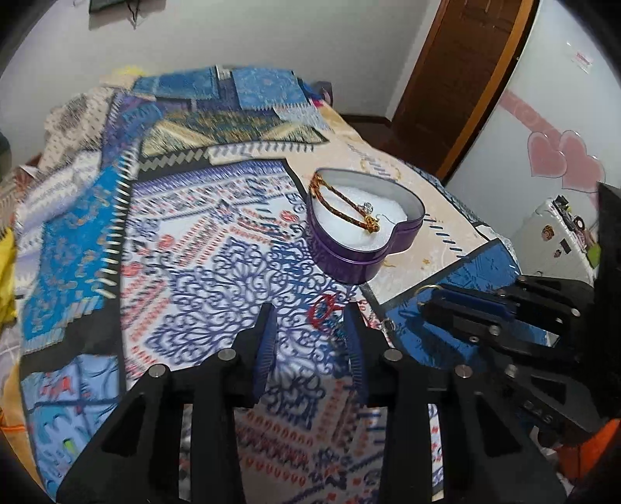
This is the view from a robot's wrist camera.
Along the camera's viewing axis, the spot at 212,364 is 71mm out.
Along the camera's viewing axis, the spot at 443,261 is 186mm out.
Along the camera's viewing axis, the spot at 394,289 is 170mm out.
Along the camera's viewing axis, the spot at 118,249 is 138mm out.
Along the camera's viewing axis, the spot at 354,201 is 196mm out.
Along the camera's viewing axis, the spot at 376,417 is 111mm out.
